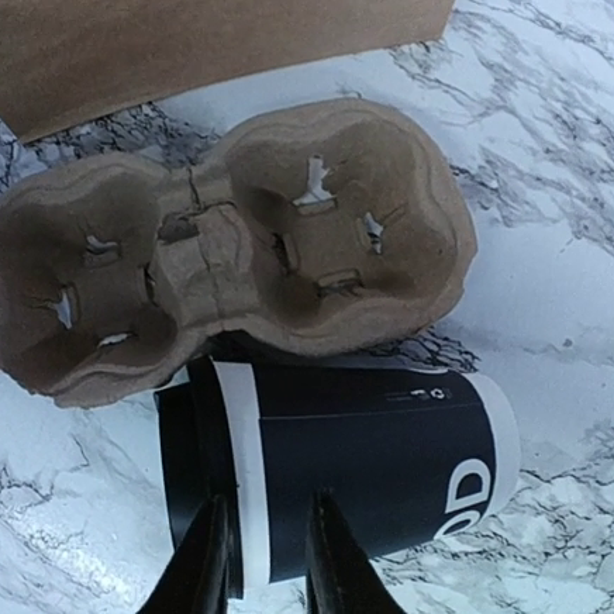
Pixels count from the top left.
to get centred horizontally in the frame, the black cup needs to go left.
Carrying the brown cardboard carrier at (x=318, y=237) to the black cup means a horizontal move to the right in the frame.
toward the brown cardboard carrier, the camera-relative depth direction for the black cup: farther
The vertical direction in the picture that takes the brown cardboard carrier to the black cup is down.
